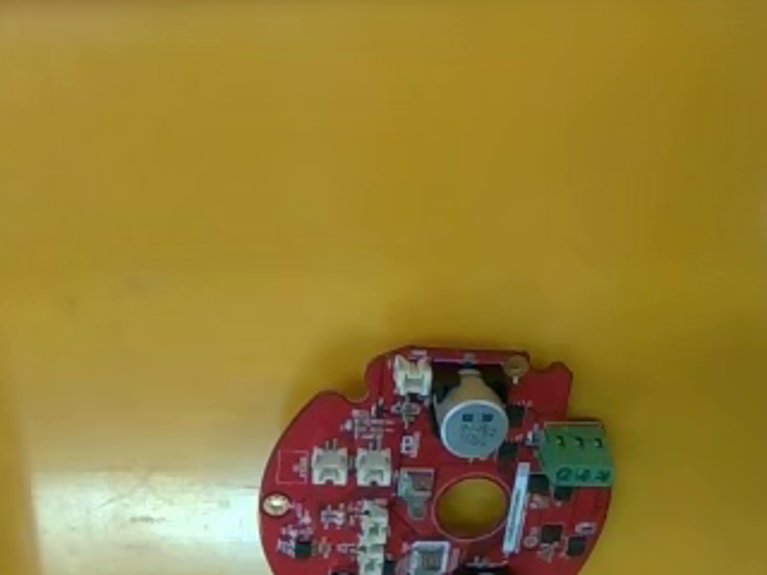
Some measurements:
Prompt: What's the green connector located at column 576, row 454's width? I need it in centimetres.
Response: 1.8 cm

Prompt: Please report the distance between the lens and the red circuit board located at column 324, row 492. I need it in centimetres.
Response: 23.1 cm

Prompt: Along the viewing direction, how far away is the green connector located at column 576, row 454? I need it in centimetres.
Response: 23.5 cm

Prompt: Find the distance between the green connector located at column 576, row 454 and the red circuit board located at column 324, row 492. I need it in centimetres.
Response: 6.3 cm

